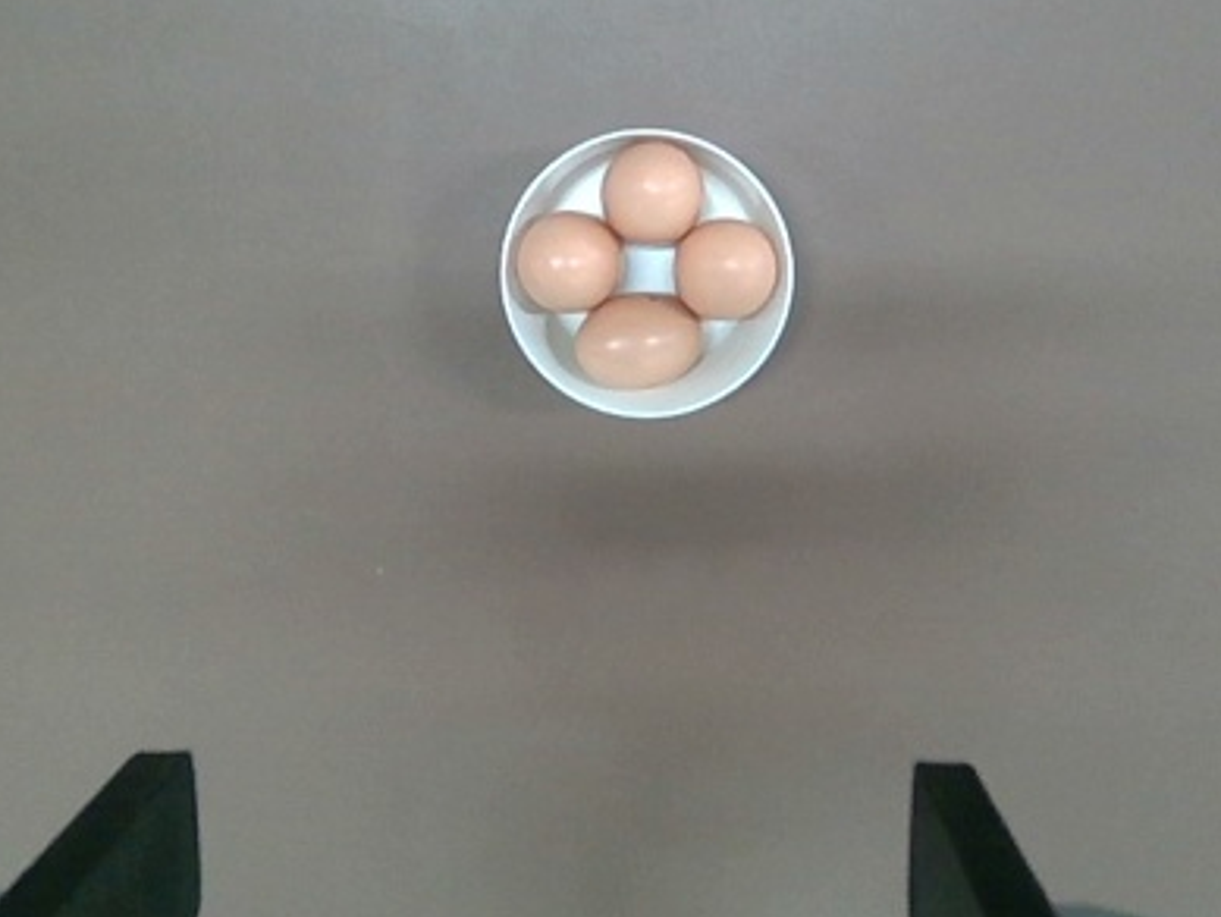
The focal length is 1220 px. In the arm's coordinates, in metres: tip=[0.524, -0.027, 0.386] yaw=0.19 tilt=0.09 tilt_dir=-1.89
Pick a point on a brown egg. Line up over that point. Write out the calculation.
Brown egg: pixel (641, 340)
Where the gripper would land: (645, 328)
Error right in the image ≈ -0.001 m
Error up in the image ≈ -0.005 m
Image right, in the arm's axes = (cos(yaw), sin(yaw)) = (cos(0.19), sin(0.19)) = (0.982, 0.189)
Image up, in the arm's axes = (-sin(yaw), cos(yaw)) = (-0.189, 0.982)
Move = error right × image right + error up × image up = -0.001 × (0.982, 0.189) + (-0.005) × (-0.189, 0.982) = (0.000, -0.005) m
New position = tip + move = (0.524, -0.027) + (0.000, -0.005) = (0.524, -0.032) m
Length of the move = √(0.000² + (-0.005)²) = 0.005 m
Lined up already (within 0.02 m)? 0.005 < 0.02, so yes
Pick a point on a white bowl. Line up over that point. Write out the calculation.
White bowl: pixel (569, 183)
Where the gripper would land: (645, 328)
Error right in the image ≈ -0.033 m
Error up in the image ≈ 0.058 m
Image right, in the arm's axes = (cos(yaw), sin(yaw)) = (cos(0.19), sin(0.19)) = (0.982, 0.189)
Image up, in the arm's axes = (-sin(yaw), cos(yaw)) = (-0.189, 0.982)
Move = error right × image right + error up × image up = -0.033 × (0.982, 0.189) + 0.058 × (-0.189, 0.982) = (-0.043, 0.051) m
New position = tip + move = (0.524, -0.027) + (-0.043, 0.051) = (0.481, 0.024) m
Length of the move = √((-0.043)² + 0.051²) = 0.067 m
Lined up already (within 0.02 m)? 0.067 ≥ 0.02, so no
